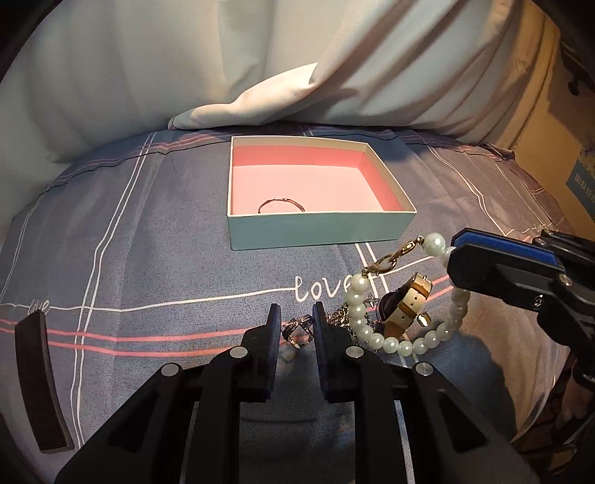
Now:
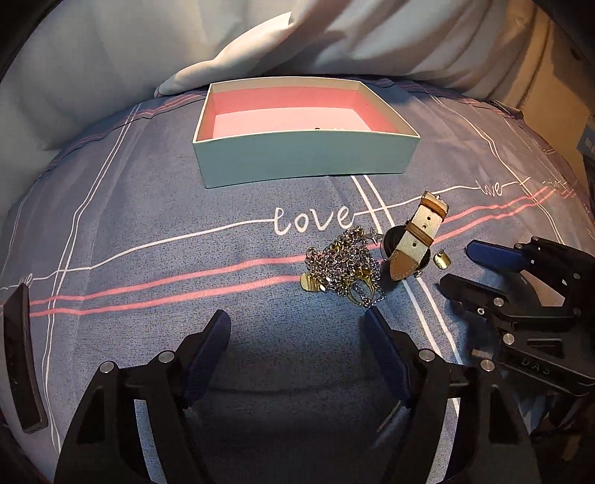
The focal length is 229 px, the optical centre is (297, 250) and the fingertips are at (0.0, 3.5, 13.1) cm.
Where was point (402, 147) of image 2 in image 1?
[400, 220]
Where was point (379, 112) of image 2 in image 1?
[382, 178]
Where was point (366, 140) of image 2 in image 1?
[371, 218]
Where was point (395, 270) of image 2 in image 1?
[387, 333]
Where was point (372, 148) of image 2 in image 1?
[375, 223]
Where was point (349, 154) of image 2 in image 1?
[356, 228]
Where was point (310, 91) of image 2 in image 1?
[322, 151]
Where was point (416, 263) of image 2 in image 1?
[404, 330]
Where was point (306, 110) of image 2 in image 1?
[317, 168]
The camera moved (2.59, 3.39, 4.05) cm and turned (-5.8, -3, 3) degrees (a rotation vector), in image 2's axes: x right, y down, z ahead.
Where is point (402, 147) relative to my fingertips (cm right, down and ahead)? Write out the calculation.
Same point in image 1: (400, 220)
Lens distortion: too large to triangulate
Depth by eye: about 17.9 cm
Right of the camera: about 9.6 cm
Down from the camera: about -9.5 cm
Offset = (right, down, depth) - fingertips = (9.6, -9.5, 17.9) - (0.0, 3.5, 13.1) = (9.6, -13.0, 4.8) cm
Would the fingertips close on that exact spot? no
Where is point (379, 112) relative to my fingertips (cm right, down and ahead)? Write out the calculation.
Same point in image 1: (382, 178)
Lens distortion: too large to triangulate
Depth by eye: about 22.3 cm
Right of the camera: about 9.6 cm
Down from the camera: about -16.3 cm
Offset = (right, down, depth) - fingertips = (9.6, -16.3, 22.3) - (0.0, 3.5, 13.1) = (9.6, -19.8, 9.2) cm
Would the fingertips close on that exact spot? no
